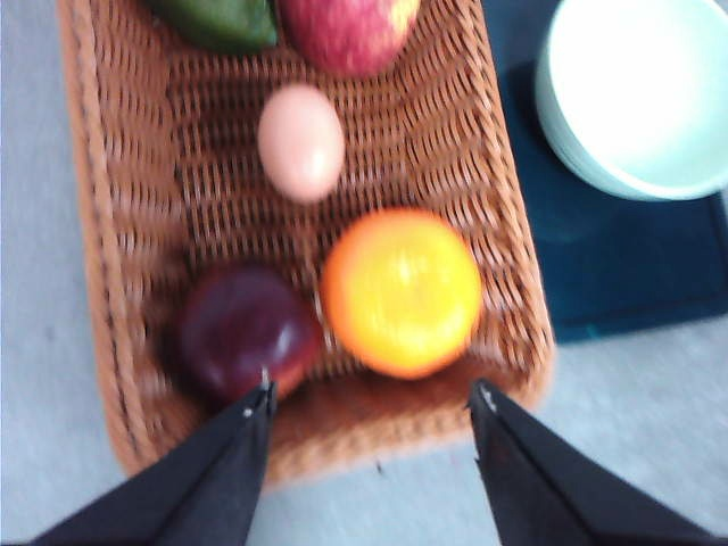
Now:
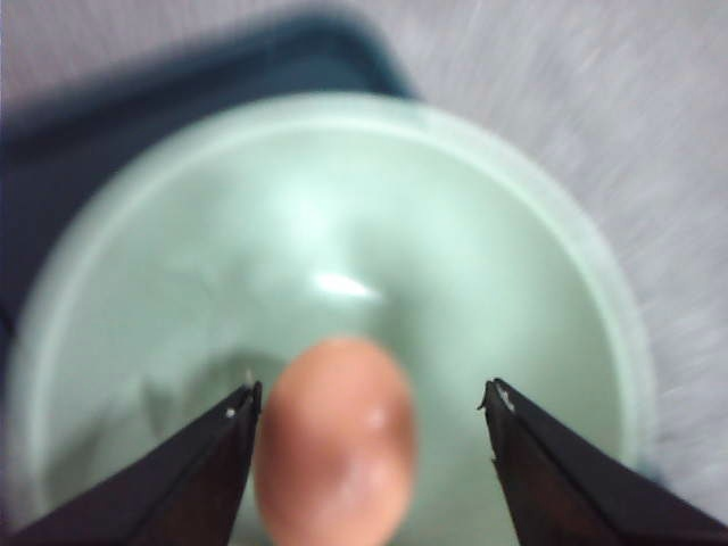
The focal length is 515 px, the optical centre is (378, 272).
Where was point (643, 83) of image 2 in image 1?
out of view
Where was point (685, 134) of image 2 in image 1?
out of view
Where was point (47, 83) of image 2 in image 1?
out of view
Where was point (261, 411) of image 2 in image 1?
on the gripper
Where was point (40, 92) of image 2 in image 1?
out of view
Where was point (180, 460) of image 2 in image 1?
on the gripper
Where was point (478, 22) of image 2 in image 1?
out of view
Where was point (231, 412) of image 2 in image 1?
on the gripper
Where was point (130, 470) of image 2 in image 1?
on the gripper
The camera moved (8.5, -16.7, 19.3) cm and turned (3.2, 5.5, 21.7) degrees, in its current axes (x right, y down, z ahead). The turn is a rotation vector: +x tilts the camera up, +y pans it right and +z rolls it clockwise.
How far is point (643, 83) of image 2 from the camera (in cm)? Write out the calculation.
In image 1: out of view, so can't triangulate
Depth by eye ≈ 25.5 cm
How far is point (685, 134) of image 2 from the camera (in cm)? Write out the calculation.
In image 1: out of view, so can't triangulate
Depth by eye ≈ 25.2 cm
